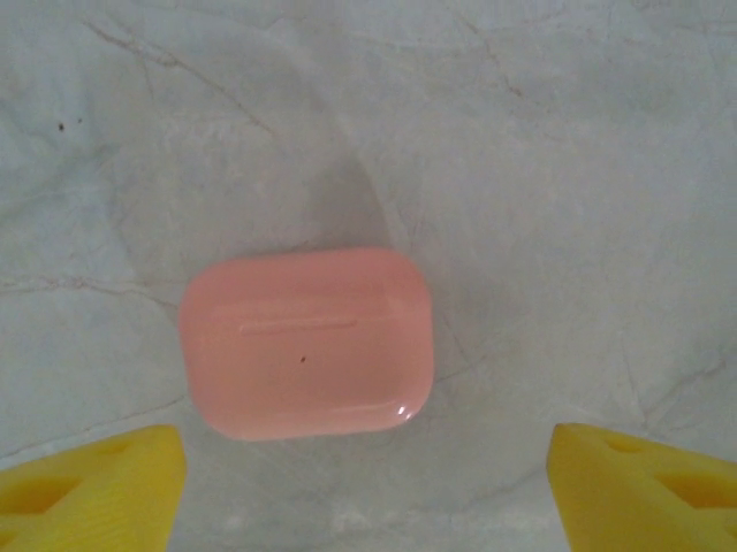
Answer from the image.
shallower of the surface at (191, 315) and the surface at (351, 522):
the surface at (191, 315)
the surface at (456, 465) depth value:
12.7 cm
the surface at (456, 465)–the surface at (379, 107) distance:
9.9 cm
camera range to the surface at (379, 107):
11.2 cm
